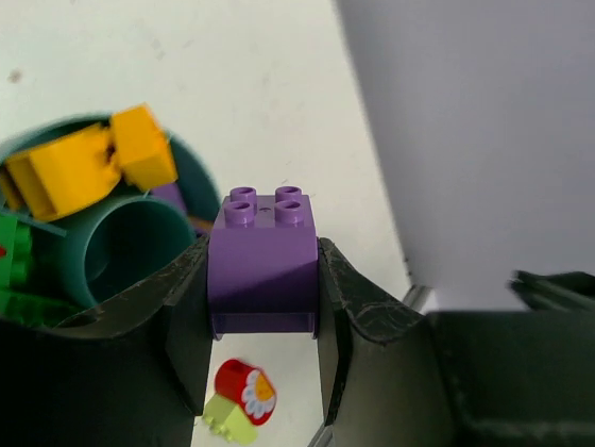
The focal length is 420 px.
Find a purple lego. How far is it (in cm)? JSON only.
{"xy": [262, 252], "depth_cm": 12.2}
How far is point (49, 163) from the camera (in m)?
0.182
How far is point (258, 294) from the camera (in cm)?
12.0
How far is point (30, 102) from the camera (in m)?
0.273
